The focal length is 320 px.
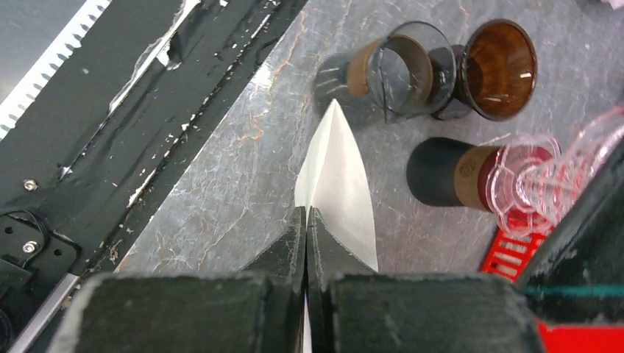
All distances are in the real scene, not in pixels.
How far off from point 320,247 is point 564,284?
0.223ft

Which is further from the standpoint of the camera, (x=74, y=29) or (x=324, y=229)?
(x=74, y=29)

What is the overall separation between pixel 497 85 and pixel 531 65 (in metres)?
0.038

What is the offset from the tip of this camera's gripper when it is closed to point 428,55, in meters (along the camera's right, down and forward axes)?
(0.103, -0.122, 0.122)

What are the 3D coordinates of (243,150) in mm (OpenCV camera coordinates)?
(-71, -28, 335)

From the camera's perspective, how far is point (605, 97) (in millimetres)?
516

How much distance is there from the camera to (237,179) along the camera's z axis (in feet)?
1.103

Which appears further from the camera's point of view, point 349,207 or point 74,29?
point 74,29

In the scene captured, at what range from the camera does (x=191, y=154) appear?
0.320 meters

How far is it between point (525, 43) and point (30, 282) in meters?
0.543

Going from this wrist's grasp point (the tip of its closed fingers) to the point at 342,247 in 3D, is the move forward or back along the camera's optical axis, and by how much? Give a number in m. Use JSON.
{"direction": "back", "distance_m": 0.054}

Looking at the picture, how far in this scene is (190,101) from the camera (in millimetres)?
311

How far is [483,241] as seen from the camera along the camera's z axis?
460mm

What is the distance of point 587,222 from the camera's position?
0.081 m

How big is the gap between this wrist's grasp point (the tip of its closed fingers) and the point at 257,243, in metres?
0.217

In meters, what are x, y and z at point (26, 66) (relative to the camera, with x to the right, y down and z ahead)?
(-0.240, -0.094, 0.266)

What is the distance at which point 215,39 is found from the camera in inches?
12.29

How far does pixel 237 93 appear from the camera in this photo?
0.327 m

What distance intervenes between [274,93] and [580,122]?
49.8cm

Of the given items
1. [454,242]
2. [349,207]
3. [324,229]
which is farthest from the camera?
[454,242]

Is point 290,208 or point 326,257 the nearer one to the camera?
point 326,257

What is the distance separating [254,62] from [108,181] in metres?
0.184

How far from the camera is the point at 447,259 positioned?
44.2 cm

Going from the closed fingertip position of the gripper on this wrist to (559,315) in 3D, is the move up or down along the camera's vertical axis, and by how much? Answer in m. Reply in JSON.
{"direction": "down", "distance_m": 0.021}

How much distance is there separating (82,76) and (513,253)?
1.735 ft

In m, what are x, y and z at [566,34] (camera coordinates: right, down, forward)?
(0.385, -0.214, 0.472)

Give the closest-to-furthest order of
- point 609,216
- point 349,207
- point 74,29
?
point 609,216 < point 349,207 < point 74,29
